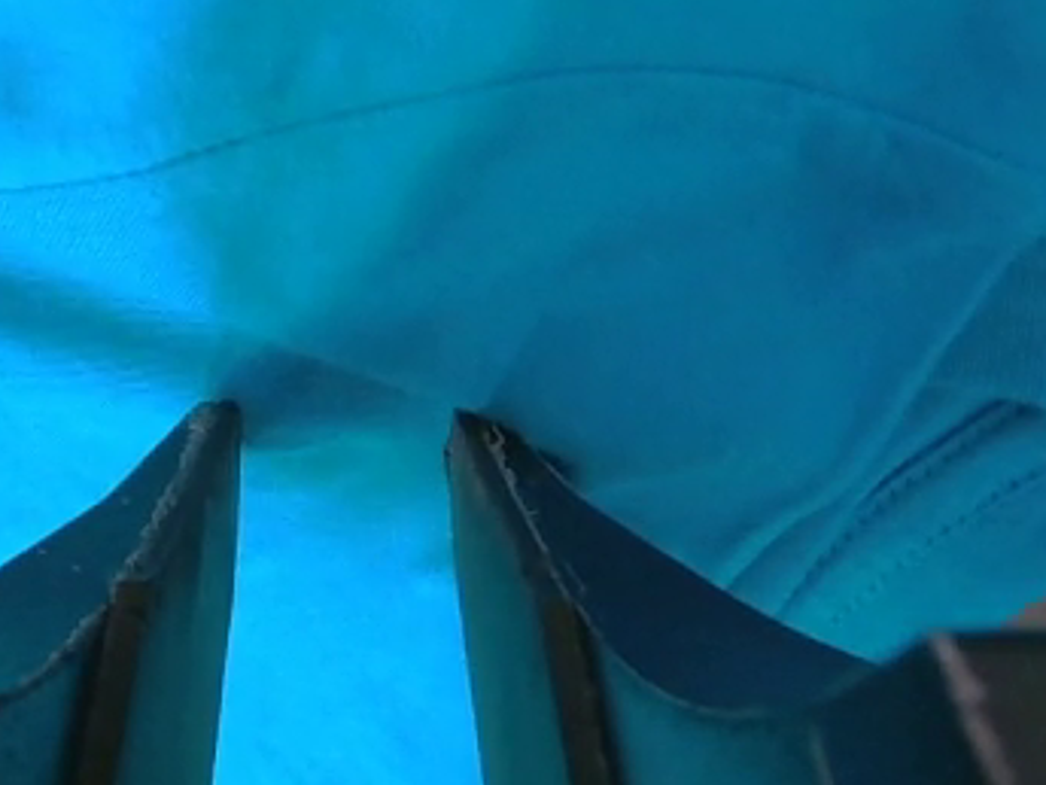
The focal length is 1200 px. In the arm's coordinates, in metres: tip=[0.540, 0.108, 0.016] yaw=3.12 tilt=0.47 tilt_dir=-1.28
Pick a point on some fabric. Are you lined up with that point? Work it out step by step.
Fabric: pixel (679, 50)
Spot straight below the gripper: (341, 429)
Error right in the picture ≈ 0.035 m
Error up in the picture ≈ 0.051 m
Picture right, in the arm's axes = (cos(yaw), sin(yaw)) = (cos(3.12), sin(3.12)) = (-1.000, 0.022)
Picture up, in the arm's axes = (-sin(yaw), cos(yaw)) = (-0.022, -1.000)
Move = error right × picture right + error up × picture up = 0.035 × (-1.000, 0.022) + 0.051 × (-0.022, -1.000) = (-0.036, -0.050) m
New position = tip + move = (0.540, 0.108) + (-0.036, -0.050) = (0.504, 0.058) m
Length of the move = √((-0.036)² + (-0.050)²) = 0.062 m
Lined up (within 0.02 m)? 0.062 ≥ 0.02, so no
